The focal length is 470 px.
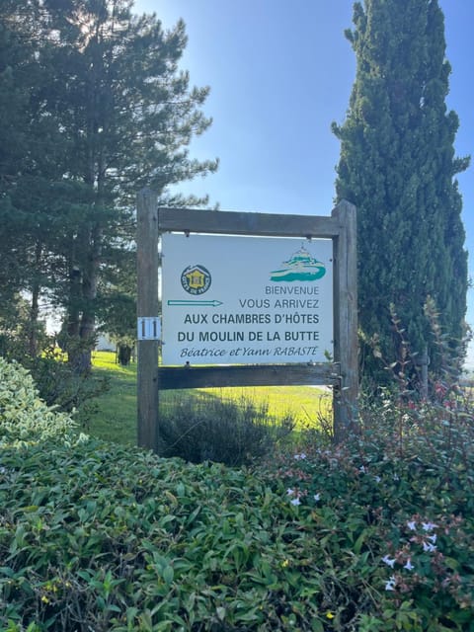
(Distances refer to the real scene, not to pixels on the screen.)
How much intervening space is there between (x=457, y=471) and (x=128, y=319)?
10.1 metres

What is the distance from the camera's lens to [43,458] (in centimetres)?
225

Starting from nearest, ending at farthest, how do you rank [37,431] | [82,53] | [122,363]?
[37,431] < [82,53] < [122,363]

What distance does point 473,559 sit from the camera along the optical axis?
60.2 inches

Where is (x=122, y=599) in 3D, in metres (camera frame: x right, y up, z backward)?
(-0.32, -0.80, -1.33)

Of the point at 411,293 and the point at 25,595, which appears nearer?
the point at 25,595

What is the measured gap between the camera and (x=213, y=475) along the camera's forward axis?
2.14 meters

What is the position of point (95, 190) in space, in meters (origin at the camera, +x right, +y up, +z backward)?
(-3.30, 2.93, -10.96)

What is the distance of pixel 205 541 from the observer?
1.57 metres

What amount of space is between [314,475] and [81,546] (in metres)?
1.01

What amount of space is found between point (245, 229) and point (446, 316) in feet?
13.0

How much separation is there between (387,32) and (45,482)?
7.26 meters

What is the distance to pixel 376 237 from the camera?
664 centimetres

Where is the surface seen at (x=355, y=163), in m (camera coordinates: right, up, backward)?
(1.72, 2.22, -6.86)

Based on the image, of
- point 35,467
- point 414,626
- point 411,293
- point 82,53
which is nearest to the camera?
point 414,626

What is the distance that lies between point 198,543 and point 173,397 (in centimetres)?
460

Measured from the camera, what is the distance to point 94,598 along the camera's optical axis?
1.36 m

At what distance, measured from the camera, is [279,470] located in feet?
6.80

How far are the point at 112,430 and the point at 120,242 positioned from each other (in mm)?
7438

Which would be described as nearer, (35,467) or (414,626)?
(414,626)

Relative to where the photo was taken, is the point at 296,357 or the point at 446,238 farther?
the point at 446,238

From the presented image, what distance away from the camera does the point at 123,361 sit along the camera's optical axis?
65.1 feet

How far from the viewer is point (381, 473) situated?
200 centimetres
